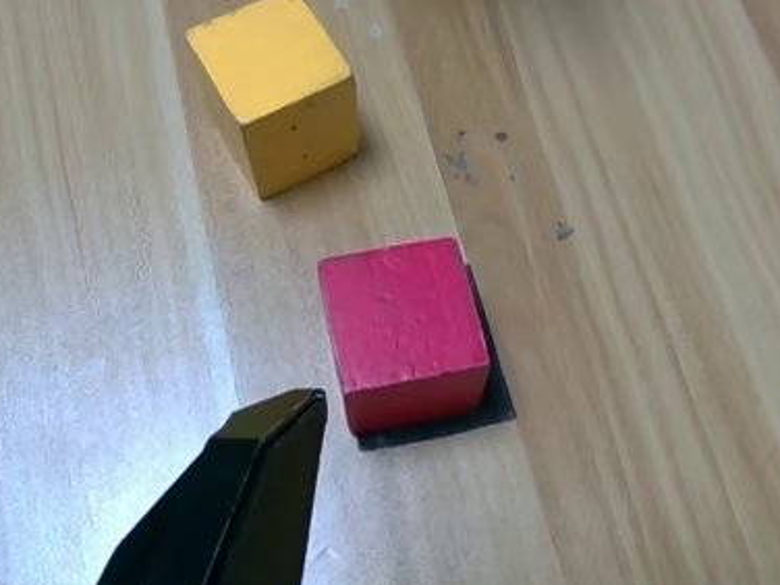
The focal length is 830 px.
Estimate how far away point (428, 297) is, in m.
0.22
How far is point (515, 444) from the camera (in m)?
0.25
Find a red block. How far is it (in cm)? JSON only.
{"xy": [403, 330], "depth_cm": 21.8}
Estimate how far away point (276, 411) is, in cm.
11.2
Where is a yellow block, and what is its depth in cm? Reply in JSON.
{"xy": [274, 88], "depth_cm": 24.1}
